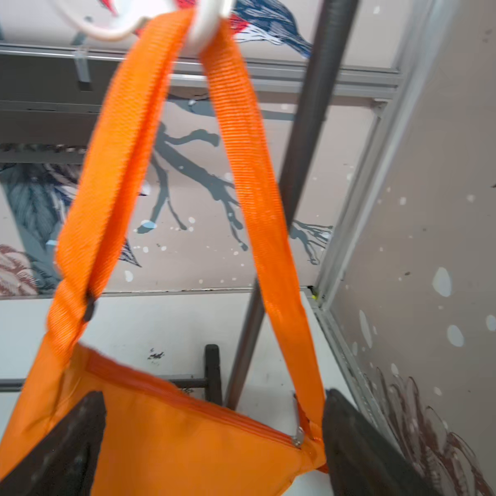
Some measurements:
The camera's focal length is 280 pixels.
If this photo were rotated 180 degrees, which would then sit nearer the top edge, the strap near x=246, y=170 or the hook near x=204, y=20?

the strap

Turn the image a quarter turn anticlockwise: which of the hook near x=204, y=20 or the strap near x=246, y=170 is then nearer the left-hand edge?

the hook

